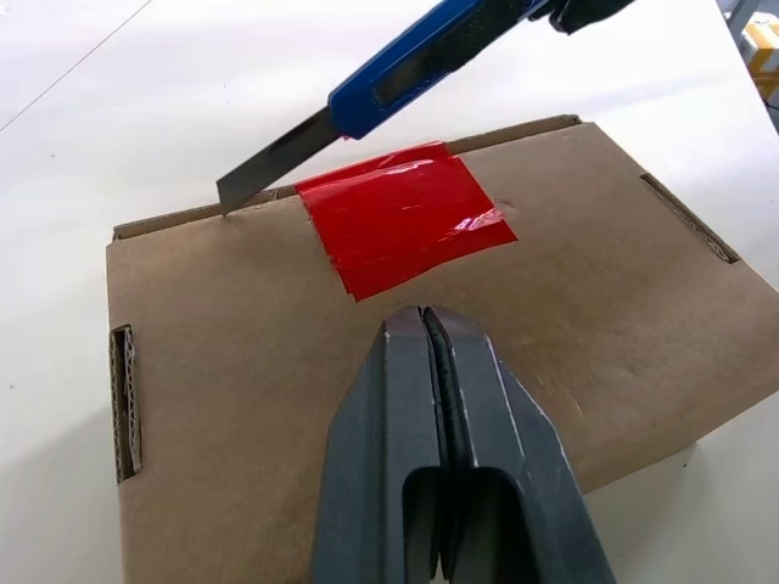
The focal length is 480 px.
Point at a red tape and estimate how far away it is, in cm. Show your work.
Location: (398, 213)
Endpoints: (323, 244), (477, 184)
Span in pixels = sqrt((477 - 323)**2 + (244 - 184)**2) = 165 px
Real span ~ 4.8 cm
Depth = focal length * real span / span in pixels = 480 * 4.8 / 165 = 14.0 cm
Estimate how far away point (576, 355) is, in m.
0.105
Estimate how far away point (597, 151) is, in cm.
14.7
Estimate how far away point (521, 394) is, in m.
0.069
